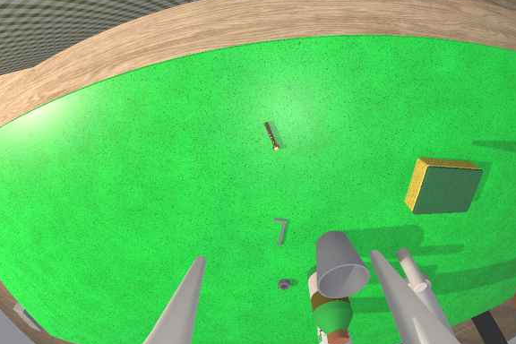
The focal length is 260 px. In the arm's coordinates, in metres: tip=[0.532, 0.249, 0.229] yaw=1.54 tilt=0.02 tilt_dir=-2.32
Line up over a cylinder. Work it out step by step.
Cylinder: pixel (411, 270)
Going straight down, the gripper lands at: (276, 135)
Error right in the picture: about 0.219 m
Error up in the picture: about -0.199 m
Picture right, in the arm's axes = (cos(yaw), sin(yaw)) = (cos(1.54), sin(1.54)) = (0.031, 1.000)
Picture up, in the arm's axes = (-sin(yaw), cos(yaw)) = (-1.000, 0.031)
Move = error right * picture right + error up * picture up = 0.219 * (0.031, 1.000) + (-0.199) * (-1.000, 0.031) = (0.206, 0.213) m
Goal = tip + move = (0.532, 0.249) + (0.206, 0.213) = (0.738, 0.462) m
Distance to move = sqrt(0.206^2 + 0.213^2) = 0.296 m
Lined up already (within 0.02 m)? 0.296 >= 0.02, so no
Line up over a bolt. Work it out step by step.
Bolt: pixel (271, 137)
Going straight down, the gripper lands at: (276, 135)
Error right in the picture: about -0.005 m
Error up in the picture: about -0.001 m
Picture right, in the arm's axes = (cos(yaw), sin(yaw)) = (cos(1.54), sin(1.54)) = (0.031, 1.000)
Picture up, in the arm's axes = (-sin(yaw), cos(yaw)) = (-1.000, 0.031)
Move = error right * picture right + error up * picture up = -0.005 * (0.031, 1.000) + (-0.001) * (-1.000, 0.031) = (0.001, -0.005) m
Goal = tip + move = (0.532, 0.249) + (0.001, -0.005) = (0.533, 0.244) m
Distance to move = sqrt(0.001^2 + (-0.005)^2) = 0.005 m
Lined up already (within 0.02 m)? 0.005 < 0.02, so yes
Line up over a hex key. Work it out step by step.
Hex key: pixel (282, 229)
Going straight down, the gripper lands at: (276, 135)
Error right in the picture: about 0.011 m
Error up in the picture: about -0.141 m
Picture right, in the arm's axes = (cos(yaw), sin(yaw)) = (cos(1.54), sin(1.54)) = (0.031, 1.000)
Picture up, in the arm's axes = (-sin(yaw), cos(yaw)) = (-1.000, 0.031)
Move = error right * picture right + error up * picture up = 0.011 * (0.031, 1.000) + (-0.141) * (-1.000, 0.031) = (0.141, 0.007) m
Goal = tip + move = (0.532, 0.249) + (0.141, 0.007) = (0.673, 0.256) m
Distance to move = sqrt(0.141^2 + 0.007^2) = 0.141 m
Lined up already (within 0.02 m)? 0.141 >= 0.02, so no
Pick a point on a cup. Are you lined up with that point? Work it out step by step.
Cup: pixel (337, 256)
Going straight down, the gripper lands at: (276, 135)
Error right in the picture: about 0.079 m
Error up in the picture: about -0.142 m
Picture right, in the arm's axes = (cos(yaw), sin(yaw)) = (cos(1.54), sin(1.54)) = (0.031, 1.000)
Picture up, in the arm's axes = (-sin(yaw), cos(yaw)) = (-1.000, 0.031)
Move = error right * picture right + error up * picture up = 0.079 * (0.031, 1.000) + (-0.142) * (-1.000, 0.031) = (0.144, 0.075) m
Goal = tip + move = (0.532, 0.249) + (0.144, 0.075) = (0.676, 0.324) m
Distance to move = sqrt(0.144^2 + 0.075^2) = 0.162 m
Lined up (within 0.02 m)? 0.162 >= 0.02, so no
